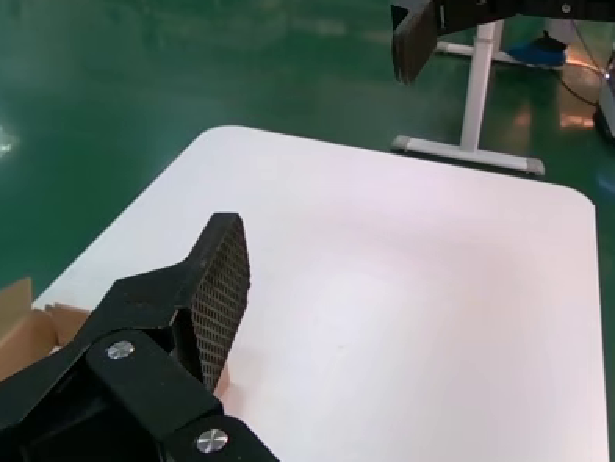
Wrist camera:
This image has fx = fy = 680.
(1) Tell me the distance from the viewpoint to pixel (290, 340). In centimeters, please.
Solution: Looks like 71.3 cm.
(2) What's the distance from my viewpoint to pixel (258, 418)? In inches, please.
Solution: Around 25.2 in.
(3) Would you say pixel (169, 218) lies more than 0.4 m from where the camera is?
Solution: Yes.
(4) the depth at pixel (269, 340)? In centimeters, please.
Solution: Estimated at 71.5 cm.
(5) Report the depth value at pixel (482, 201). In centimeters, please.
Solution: The depth is 88.8 cm.
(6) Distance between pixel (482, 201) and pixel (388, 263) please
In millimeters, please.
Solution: Best guess: 182 mm.
